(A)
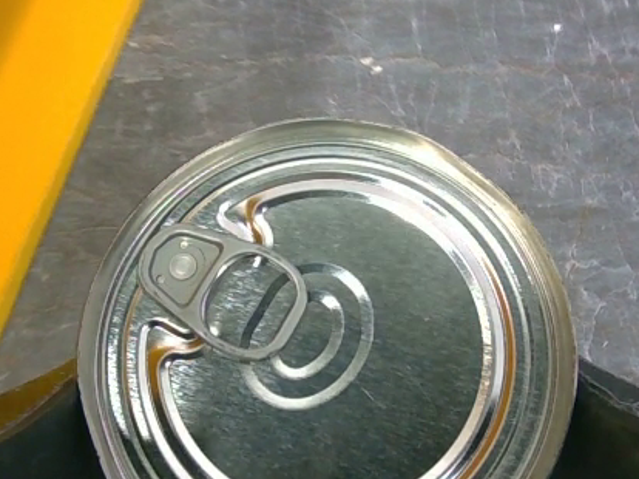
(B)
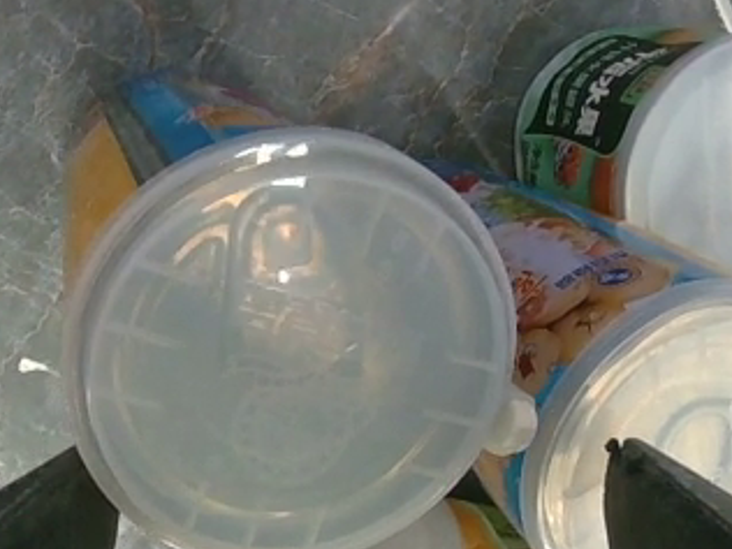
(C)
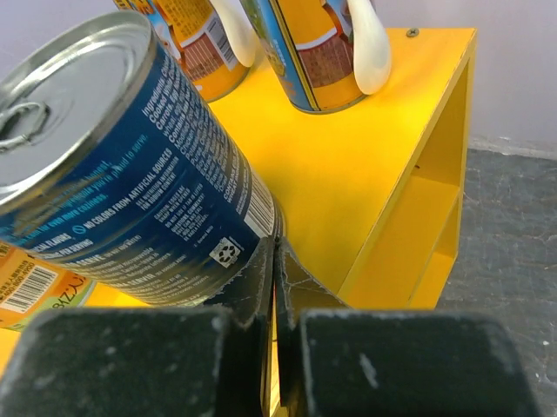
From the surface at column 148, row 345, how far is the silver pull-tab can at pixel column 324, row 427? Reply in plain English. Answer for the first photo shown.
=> approx 33 millimeters
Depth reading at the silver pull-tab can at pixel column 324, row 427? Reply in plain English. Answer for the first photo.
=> Somewhere near 97 millimeters.
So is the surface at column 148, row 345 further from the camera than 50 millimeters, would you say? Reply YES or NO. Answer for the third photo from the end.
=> YES
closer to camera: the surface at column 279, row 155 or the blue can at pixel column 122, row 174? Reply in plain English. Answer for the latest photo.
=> The blue can at pixel column 122, row 174, it seems.
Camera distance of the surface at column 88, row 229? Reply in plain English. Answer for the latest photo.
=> Close to 97 millimeters.
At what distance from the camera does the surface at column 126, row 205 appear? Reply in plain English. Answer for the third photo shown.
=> The camera is 97 millimeters from the surface at column 126, row 205.
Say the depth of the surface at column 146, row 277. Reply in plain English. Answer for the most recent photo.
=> About 122 millimeters from the camera.
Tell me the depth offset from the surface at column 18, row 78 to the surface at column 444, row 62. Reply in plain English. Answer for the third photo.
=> Around 79 millimeters deeper.
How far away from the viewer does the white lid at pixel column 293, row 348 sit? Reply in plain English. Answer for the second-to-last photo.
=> Close to 128 millimeters.
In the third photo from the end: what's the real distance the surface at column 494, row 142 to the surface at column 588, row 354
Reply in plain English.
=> They're about 119 millimeters apart.
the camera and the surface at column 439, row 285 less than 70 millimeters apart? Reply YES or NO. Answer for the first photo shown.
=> NO
